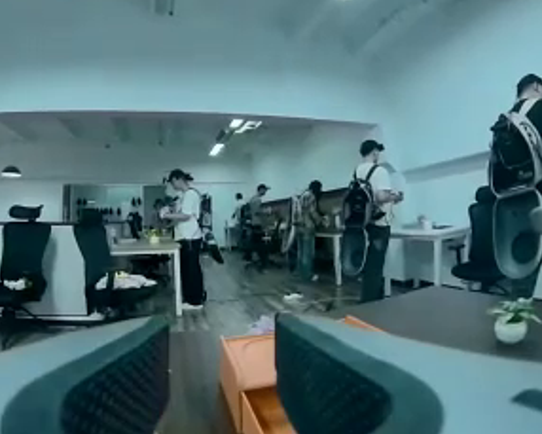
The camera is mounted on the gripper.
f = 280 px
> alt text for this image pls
Wide-angle view of people with backpacks standing among desks and chairs in an open office.
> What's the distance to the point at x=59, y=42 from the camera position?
2.18 m
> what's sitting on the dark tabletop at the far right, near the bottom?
A small plant in a white pot
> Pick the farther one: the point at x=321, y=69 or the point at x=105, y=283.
the point at x=321, y=69
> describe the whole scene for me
It's an open office with white desks, dark office chairs and a dark floor, all with a bluish-green tint. Several people are standing around the room, some wearing caps and backpacks. An orange drawer-like unit sits low in the foreground between two dark, mesh-textured shapes.
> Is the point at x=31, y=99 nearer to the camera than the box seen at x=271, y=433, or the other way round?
the box seen at x=271, y=433
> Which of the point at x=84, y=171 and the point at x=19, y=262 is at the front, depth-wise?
the point at x=19, y=262
